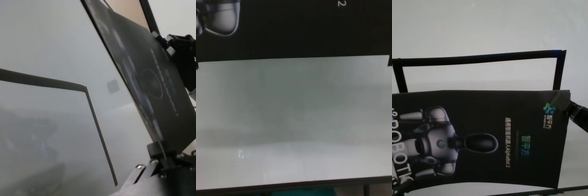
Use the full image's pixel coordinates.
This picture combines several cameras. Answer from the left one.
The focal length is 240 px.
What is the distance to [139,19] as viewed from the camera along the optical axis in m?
1.538

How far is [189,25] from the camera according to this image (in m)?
1.593

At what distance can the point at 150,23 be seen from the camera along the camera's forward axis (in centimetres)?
157.6

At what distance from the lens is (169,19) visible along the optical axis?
161.7 cm

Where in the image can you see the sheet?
[148, 74]

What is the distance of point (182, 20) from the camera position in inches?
62.89
